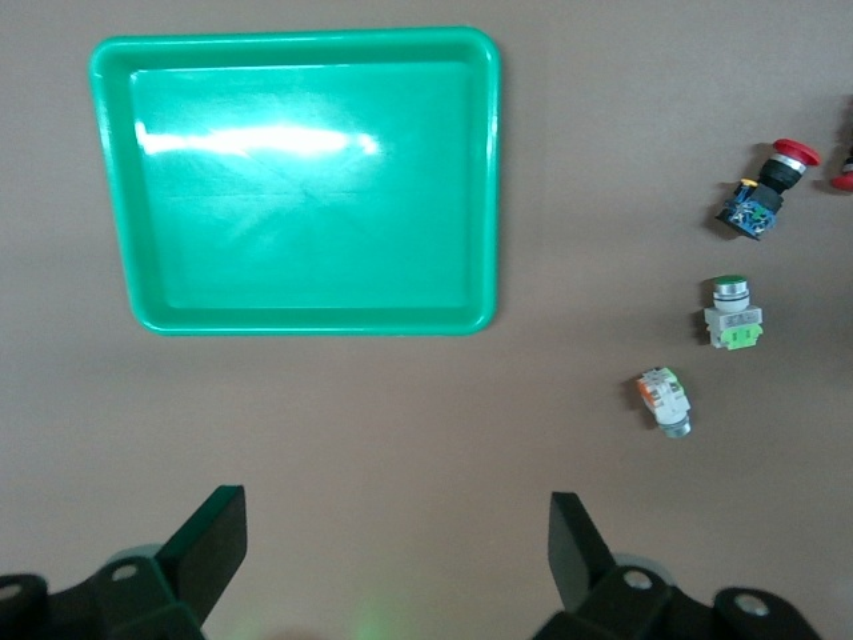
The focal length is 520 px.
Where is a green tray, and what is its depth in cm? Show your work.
Location: (303, 179)
Edges: (109, 180), (497, 180)
Size in the image = 497 - 109 = 388 px
Physical size ≈ 33.6 cm
Depth = focal length * physical size / size in the image = 520 * 33.6 / 388 = 45.0 cm
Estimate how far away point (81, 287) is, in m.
0.499
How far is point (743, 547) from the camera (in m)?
0.560
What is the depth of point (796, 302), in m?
0.481
